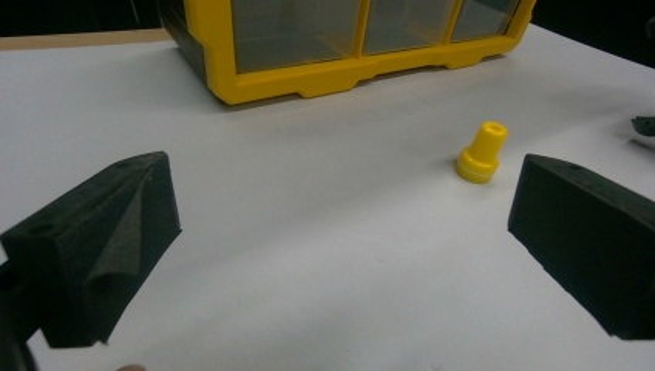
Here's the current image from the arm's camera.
Ignore everything else; how wide is the peg in centimetres? Tell me briefly.

Best guess: 2.2 cm.

Please, the length of the peg in centimetres? Tell me briefly.

Around 4.4 cm long.

